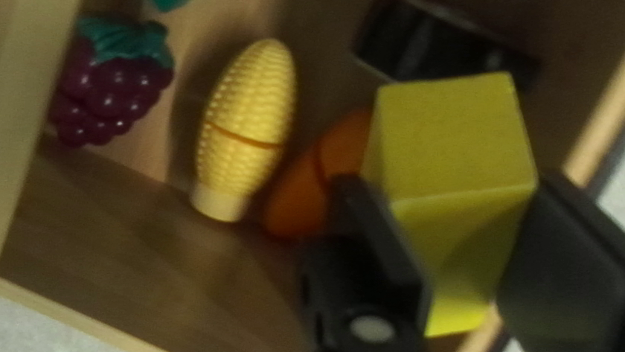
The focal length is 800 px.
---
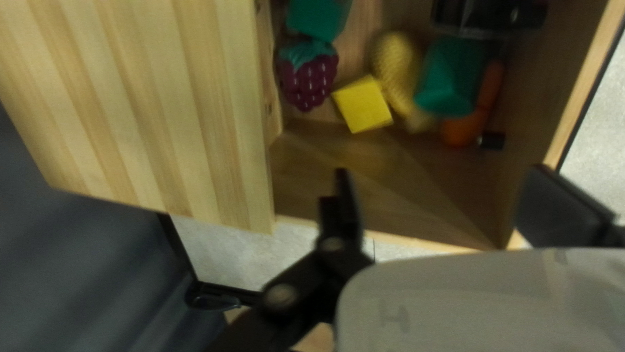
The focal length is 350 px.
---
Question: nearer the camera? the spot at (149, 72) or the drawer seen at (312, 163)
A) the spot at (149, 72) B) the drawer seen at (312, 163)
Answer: A

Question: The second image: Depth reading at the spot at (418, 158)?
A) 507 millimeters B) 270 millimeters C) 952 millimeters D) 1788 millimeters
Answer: B

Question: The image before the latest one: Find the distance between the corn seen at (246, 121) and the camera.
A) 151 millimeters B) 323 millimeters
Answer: B

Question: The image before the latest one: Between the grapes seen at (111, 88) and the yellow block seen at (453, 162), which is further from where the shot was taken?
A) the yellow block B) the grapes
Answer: B

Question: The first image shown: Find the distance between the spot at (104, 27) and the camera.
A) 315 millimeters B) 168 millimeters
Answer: A

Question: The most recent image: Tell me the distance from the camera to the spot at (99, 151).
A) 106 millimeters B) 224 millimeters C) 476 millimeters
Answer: B

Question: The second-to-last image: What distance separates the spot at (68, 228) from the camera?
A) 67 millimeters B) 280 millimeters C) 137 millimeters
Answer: B

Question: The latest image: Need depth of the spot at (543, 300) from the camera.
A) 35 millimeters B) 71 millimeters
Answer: B

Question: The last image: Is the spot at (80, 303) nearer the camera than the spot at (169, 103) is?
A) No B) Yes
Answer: A

